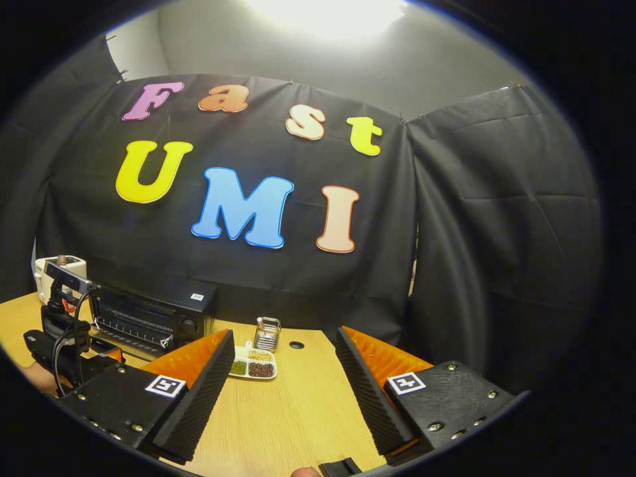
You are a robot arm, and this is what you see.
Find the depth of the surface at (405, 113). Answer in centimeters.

Roughly 109.0 centimeters.

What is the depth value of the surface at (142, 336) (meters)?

Roughly 0.335 meters.

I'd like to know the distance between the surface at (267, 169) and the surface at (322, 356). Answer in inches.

Roughly 30.1 inches.

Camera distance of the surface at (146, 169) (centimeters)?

Roughly 58.0 centimeters.

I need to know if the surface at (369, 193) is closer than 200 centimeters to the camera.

Yes.

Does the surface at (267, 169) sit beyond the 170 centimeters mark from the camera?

No.

